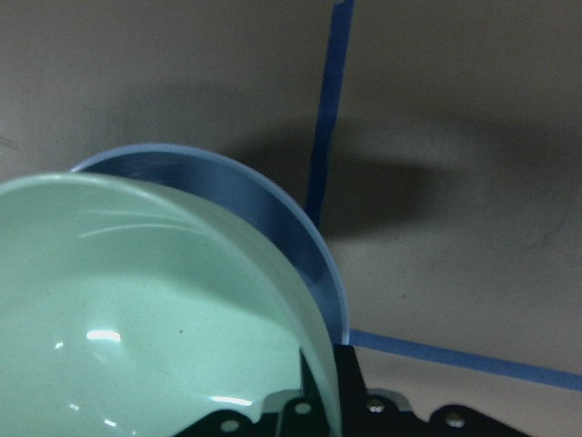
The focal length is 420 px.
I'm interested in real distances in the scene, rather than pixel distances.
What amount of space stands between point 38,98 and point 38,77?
1.2 centimetres

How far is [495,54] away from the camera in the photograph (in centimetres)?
20.6

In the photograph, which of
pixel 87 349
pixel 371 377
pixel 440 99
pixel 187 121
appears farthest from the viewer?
pixel 371 377

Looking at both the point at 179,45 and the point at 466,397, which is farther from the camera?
the point at 466,397

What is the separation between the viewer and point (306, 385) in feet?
0.42

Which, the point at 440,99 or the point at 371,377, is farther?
the point at 371,377

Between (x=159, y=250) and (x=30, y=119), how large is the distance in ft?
0.46

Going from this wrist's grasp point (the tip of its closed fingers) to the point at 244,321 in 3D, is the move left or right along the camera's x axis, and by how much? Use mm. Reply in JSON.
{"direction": "left", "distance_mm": 34}

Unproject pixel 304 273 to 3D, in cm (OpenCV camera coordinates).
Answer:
(0.6, 2.9, 23.3)

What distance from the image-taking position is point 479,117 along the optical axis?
0.21 meters

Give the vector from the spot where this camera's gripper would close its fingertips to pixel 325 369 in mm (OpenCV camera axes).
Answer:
(-3, -13, -33)

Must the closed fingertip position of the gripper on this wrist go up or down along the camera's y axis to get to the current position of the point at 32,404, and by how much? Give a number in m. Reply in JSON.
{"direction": "down", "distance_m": 0.019}

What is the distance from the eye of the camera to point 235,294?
0.18 meters

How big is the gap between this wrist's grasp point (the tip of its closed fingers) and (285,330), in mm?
27

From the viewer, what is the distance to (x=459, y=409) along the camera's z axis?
107mm

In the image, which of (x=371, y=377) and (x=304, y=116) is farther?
(x=371, y=377)

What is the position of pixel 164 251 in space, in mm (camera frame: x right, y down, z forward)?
(-54, 13, 176)

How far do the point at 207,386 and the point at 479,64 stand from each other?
0.663 feet

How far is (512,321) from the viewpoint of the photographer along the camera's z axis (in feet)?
0.77

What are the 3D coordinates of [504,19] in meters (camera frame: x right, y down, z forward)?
(0.101, -0.096, 0.202)

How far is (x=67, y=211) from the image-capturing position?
159 mm

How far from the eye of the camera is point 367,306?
24.5cm

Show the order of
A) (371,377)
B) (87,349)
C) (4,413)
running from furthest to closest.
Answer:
(371,377), (87,349), (4,413)

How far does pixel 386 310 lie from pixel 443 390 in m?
0.06

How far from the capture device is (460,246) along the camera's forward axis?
230mm

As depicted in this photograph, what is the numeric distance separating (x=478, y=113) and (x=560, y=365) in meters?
0.15
